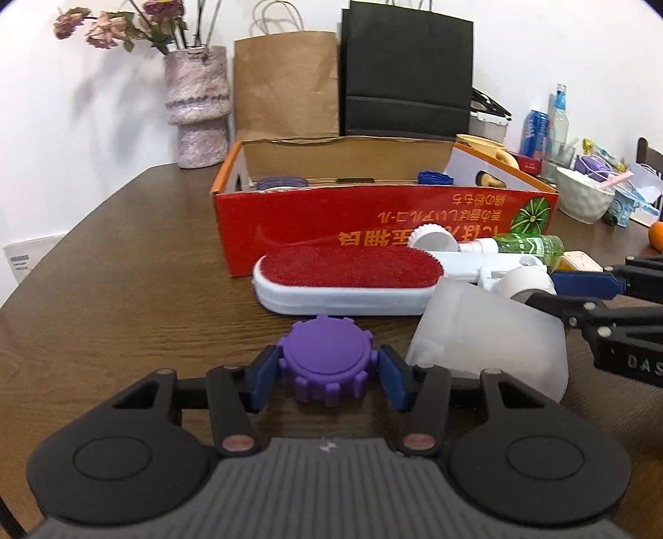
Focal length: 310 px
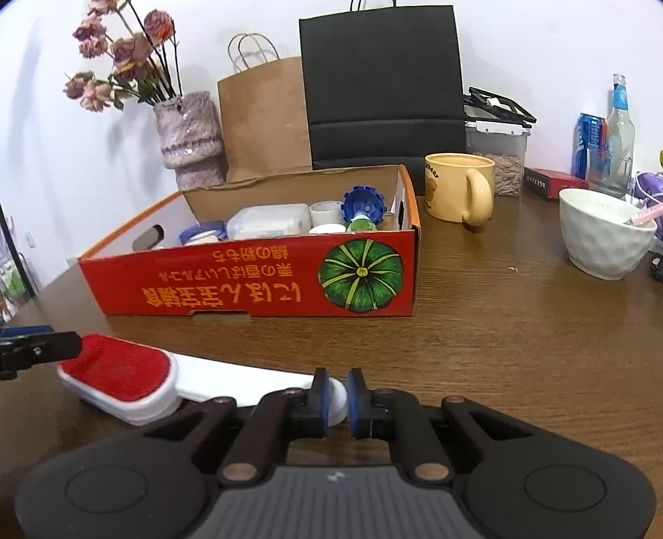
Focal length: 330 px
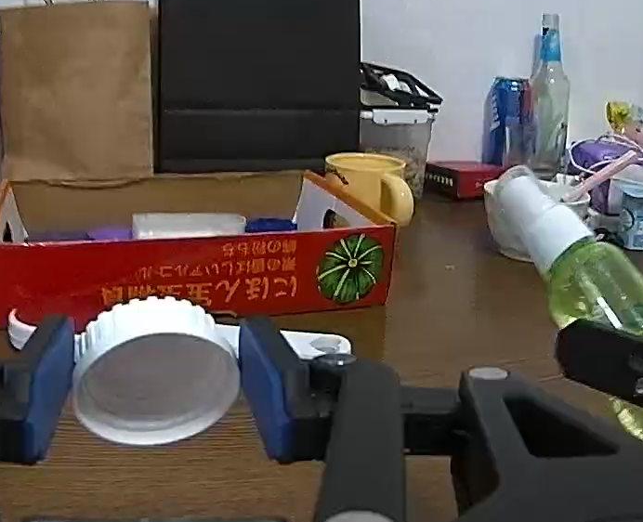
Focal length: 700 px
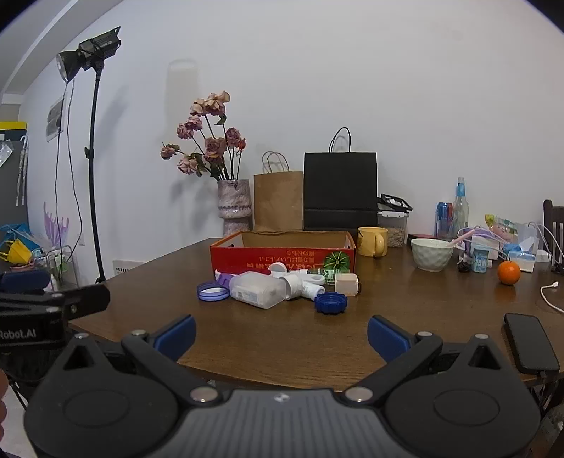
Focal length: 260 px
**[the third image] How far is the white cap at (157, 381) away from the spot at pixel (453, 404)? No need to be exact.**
About 7 cm.

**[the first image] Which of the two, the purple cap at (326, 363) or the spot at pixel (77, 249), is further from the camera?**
That's the spot at pixel (77, 249).

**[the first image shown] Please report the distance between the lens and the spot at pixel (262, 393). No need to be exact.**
It's 11 cm away.

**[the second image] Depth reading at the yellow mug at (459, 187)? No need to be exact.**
Roughly 37 cm.

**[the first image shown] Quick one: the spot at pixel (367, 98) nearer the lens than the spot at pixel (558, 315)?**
No

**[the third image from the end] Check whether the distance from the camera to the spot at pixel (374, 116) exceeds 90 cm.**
No

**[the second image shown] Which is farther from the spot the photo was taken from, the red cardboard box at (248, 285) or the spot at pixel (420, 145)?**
That's the spot at pixel (420, 145).

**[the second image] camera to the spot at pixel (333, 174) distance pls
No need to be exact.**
42 cm, roughly.

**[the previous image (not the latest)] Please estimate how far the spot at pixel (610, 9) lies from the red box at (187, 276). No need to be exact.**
Around 91 cm.

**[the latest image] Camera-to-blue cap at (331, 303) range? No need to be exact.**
Roughly 40 cm.

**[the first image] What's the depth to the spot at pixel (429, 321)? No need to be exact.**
Its depth is about 14 cm.

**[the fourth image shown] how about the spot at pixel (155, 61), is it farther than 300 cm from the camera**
No

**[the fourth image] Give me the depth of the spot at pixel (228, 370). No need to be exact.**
It's roughly 27 cm from the lens.

